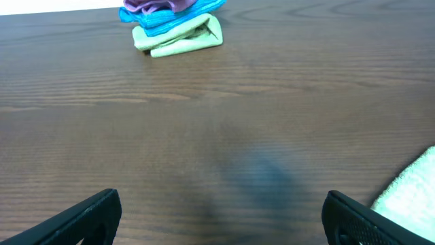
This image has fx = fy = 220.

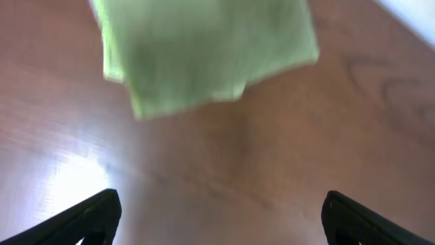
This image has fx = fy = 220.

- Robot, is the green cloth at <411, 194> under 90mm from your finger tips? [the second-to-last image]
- no
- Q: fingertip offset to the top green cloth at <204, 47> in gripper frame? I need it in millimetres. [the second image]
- Estimate: 10mm to the left, 50mm up and 100mm forward.
